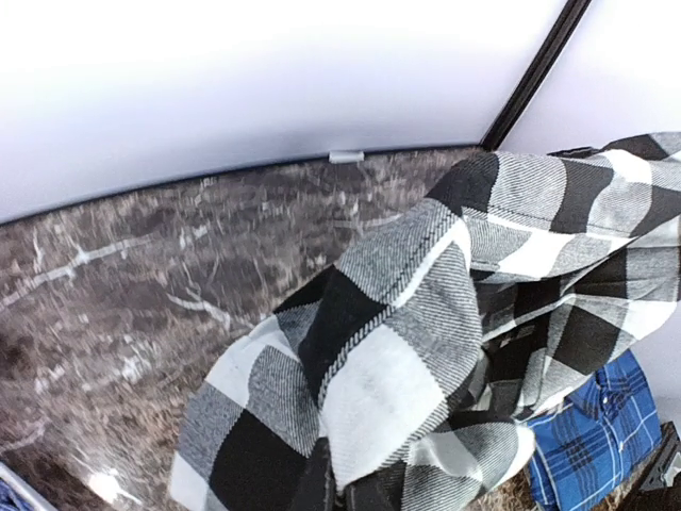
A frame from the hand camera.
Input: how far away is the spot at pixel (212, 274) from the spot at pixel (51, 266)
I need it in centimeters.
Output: 22 centimeters.
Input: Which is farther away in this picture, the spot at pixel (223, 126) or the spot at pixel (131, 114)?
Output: The spot at pixel (223, 126).
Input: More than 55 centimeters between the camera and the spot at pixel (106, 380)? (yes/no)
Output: No.
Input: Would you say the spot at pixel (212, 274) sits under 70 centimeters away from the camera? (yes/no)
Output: Yes.
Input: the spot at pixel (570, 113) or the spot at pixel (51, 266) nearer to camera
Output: The spot at pixel (51, 266).
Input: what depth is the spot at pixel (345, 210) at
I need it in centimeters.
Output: 52 centimeters.
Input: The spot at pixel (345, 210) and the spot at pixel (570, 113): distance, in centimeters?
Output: 50 centimeters.
